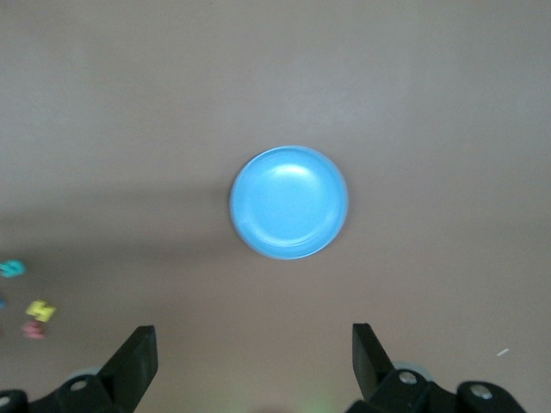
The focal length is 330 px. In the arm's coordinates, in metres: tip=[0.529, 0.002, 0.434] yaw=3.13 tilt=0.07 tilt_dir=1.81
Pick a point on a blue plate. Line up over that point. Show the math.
Blue plate: at (288, 202)
Spot straight below the gripper: (264, 197)
Gap right in the image ≈ 0.042 m
Gap up in the image ≈ -0.010 m
Image right, in the arm's axes = (cos(yaw), sin(yaw)) = (cos(3.13), sin(3.13)) = (-1.000, 0.012)
Image up, in the arm's axes = (-sin(yaw), cos(yaw)) = (-0.012, -1.000)
Move = gap right × image right + gap up × image up = 0.042 × (-1.000, 0.012) + (-0.010) × (-0.012, -1.000) = (-0.042, 0.011) m
Goal = tip + move = (0.529, 0.002) + (-0.042, 0.011) = (0.487, 0.013) m
Length of the move = √((-0.042)² + 0.011²) = 0.043 m
Lined up already (within 0.02 m)? 0.043 ≥ 0.02, so no
